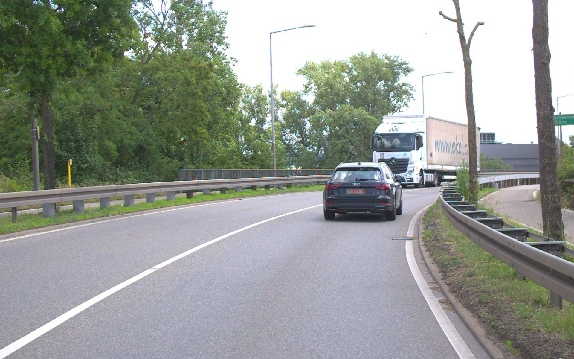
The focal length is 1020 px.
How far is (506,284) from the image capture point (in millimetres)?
11356

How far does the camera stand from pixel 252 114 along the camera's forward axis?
55.0 meters

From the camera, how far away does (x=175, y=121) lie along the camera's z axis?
4358 centimetres

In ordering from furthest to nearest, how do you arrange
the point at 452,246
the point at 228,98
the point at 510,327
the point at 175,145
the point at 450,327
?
1. the point at 175,145
2. the point at 228,98
3. the point at 452,246
4. the point at 450,327
5. the point at 510,327

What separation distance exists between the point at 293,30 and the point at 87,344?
47.9 m

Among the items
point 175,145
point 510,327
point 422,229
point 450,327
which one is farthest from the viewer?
point 175,145

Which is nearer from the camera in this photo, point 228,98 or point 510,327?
point 510,327

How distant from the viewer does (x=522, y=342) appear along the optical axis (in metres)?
8.17

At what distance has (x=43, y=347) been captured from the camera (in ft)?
27.1

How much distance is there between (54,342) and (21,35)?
17.0m

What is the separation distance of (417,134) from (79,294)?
157 ft

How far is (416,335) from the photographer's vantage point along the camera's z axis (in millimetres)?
9137

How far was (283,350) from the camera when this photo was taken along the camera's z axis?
27.6 feet

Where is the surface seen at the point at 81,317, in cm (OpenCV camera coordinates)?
(-196, 136, 986)

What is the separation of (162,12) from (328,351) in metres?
36.1

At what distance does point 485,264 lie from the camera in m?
13.1

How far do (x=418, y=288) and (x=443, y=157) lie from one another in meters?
47.8

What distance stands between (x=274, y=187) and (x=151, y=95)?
274 inches

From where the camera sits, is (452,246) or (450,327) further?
(452,246)

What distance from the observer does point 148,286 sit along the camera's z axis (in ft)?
40.1

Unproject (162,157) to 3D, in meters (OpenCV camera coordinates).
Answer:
(-5.20, -0.77, 43.59)

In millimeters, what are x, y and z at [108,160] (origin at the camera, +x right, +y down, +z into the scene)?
(-6385, -548, 36970)

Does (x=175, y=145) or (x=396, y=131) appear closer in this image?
(x=175, y=145)
